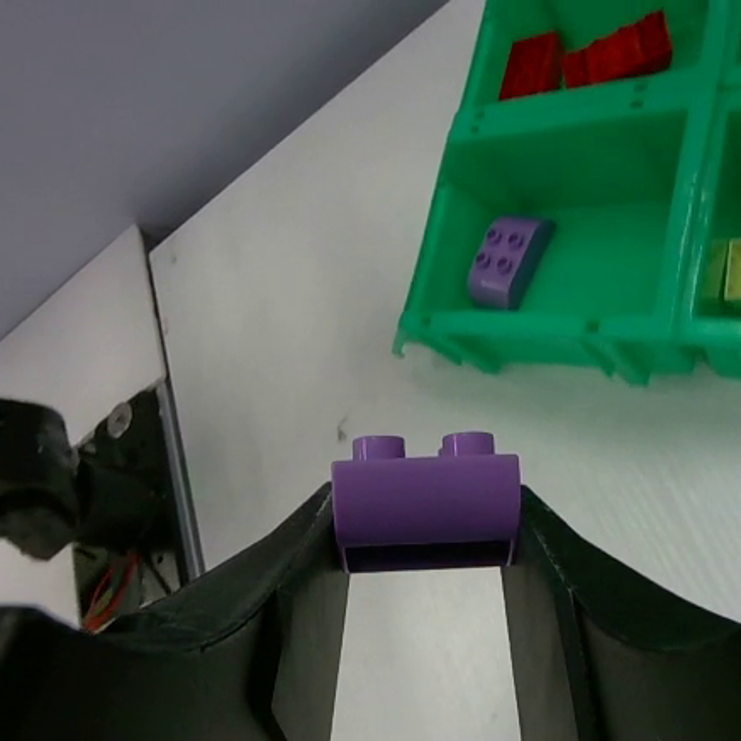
> Of the green tray and the purple lego located at (448, 509), which sits deeper in the scene? Answer in a sentence.
The green tray, it's more distant.
> Length of the purple lego located at (448, 509)? I need it in cm. Roughly is fine. Tell me briefly.
Estimated 3 cm.
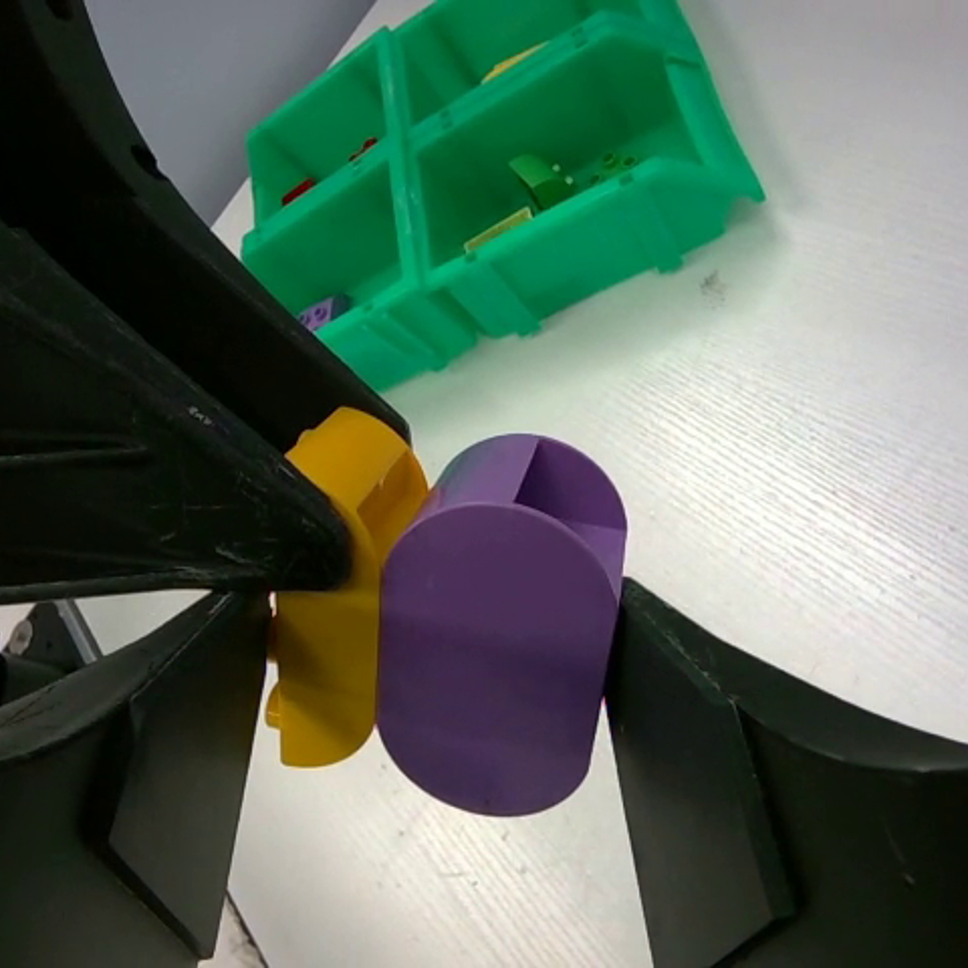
> Of the purple lego located at (503, 579) and the green tray, which sits deeper in the scene? Answer in a sentence.
The green tray, it's more distant.
